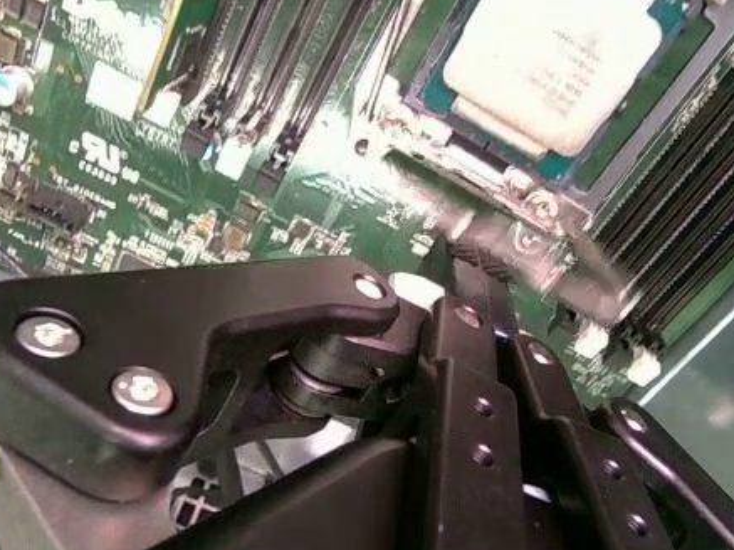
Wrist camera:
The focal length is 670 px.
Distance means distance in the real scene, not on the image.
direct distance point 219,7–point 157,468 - 133mm.
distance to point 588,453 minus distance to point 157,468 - 22mm.
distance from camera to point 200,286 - 94mm.
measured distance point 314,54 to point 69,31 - 65mm.
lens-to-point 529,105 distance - 171mm.
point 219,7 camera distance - 170mm.
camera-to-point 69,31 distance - 182mm.
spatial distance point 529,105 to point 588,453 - 106mm.
